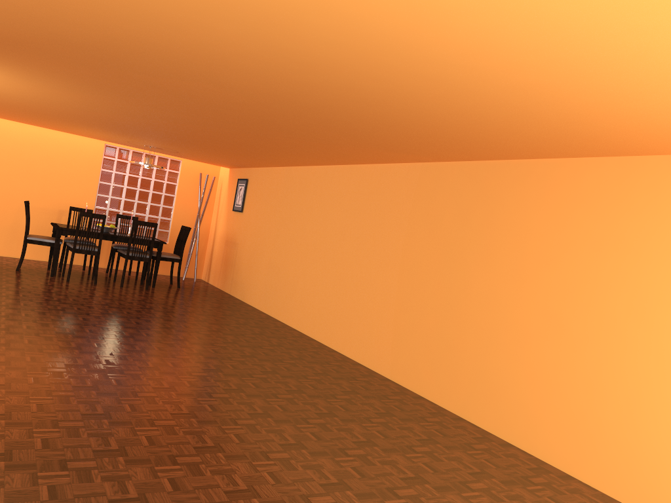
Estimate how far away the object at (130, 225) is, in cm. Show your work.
Edges: (132, 210), (128, 234)
Real size ≈ 30.8 cm
Apparent size = √((132 − 128)² + (234 − 210)²) = 24 px
Focal length ≈ 580 px
Distance = focal length × real size / apparent size = 580 × 30.8 / 24 = 744.3 cm
